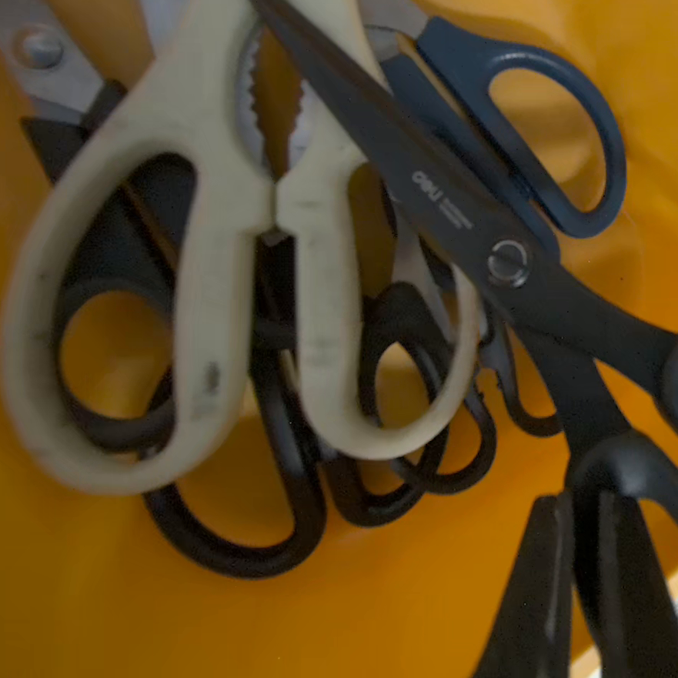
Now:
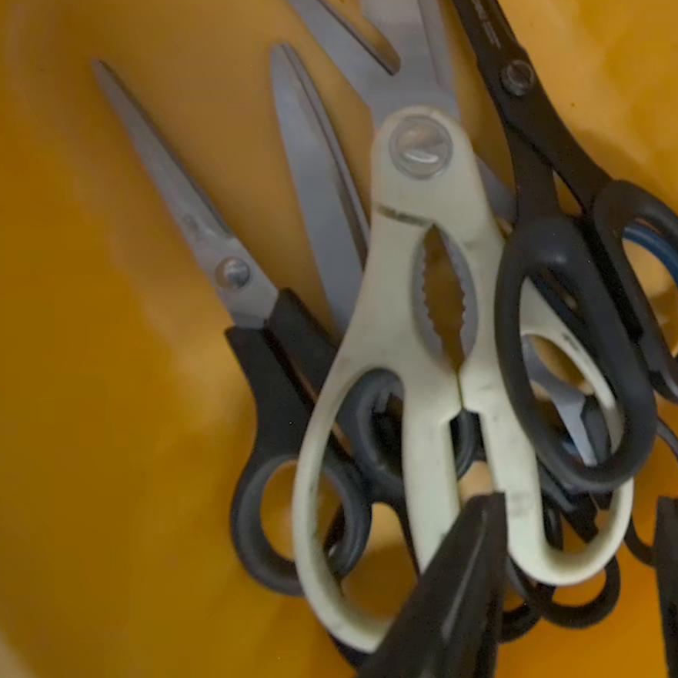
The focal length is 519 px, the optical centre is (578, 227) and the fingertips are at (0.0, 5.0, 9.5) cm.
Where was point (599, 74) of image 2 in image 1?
out of view
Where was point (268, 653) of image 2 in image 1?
[49, 529]
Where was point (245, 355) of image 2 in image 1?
[50, 153]
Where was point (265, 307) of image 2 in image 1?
[82, 98]
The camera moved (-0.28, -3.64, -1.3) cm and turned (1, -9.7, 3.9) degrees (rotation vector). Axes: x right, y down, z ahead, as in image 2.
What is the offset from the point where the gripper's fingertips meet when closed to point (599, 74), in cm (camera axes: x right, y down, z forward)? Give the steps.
In image 1: out of view, so can't triangulate
Estimated depth ≈ 15.6 cm
Right of the camera ≈ 0.6 cm
Down from the camera ≈ -4.3 cm
Offset = (right, down, depth) - fingertips = (0.6, -4.3, 15.6) - (0.0, 5.0, 9.5) = (0.6, -9.3, 6.1) cm
Between the fingers? no
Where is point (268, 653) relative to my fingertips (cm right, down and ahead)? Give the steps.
In image 1: (49, 529)
Lens distortion: small, but non-square pixels can throw off triangulation
Estimated depth ≈ 12.3 cm
Right of the camera ≈ -7.4 cm
Down from the camera ≈ 9.5 cm
Offset = (right, down, depth) - fingertips = (-7.4, 9.5, 12.3) - (0.0, 5.0, 9.5) = (-7.4, 4.5, 2.8) cm
Between the fingers? no
